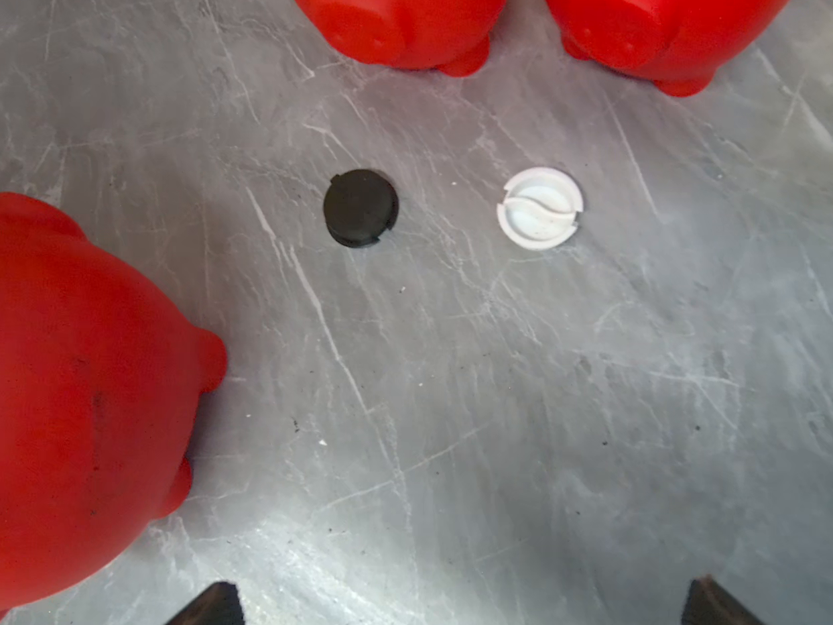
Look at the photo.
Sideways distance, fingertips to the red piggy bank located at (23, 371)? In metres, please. left by 0.116
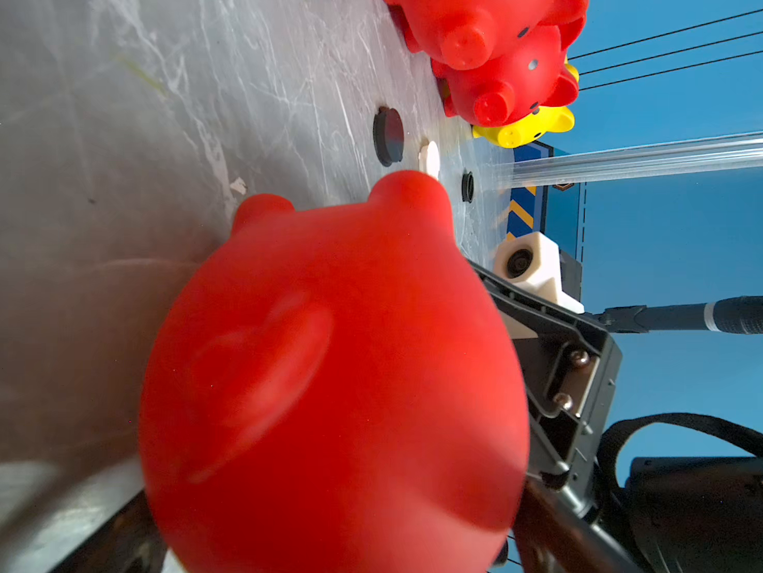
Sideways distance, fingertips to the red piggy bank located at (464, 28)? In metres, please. right by 0.069
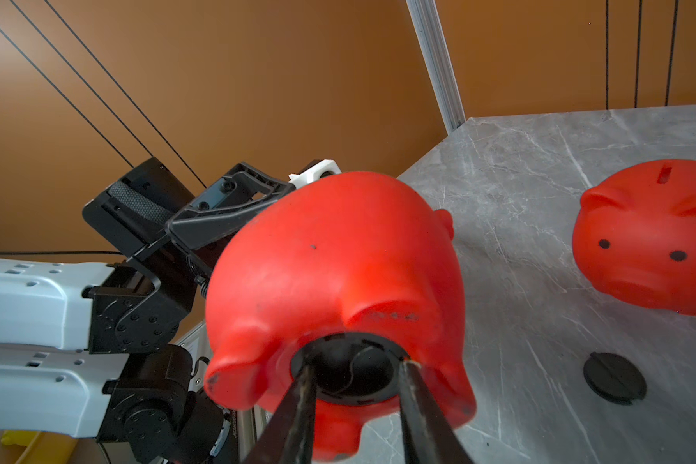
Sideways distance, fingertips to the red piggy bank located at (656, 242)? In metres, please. right by 0.205
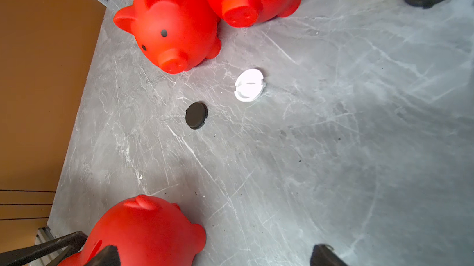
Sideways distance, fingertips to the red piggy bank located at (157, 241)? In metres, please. left by 0.050
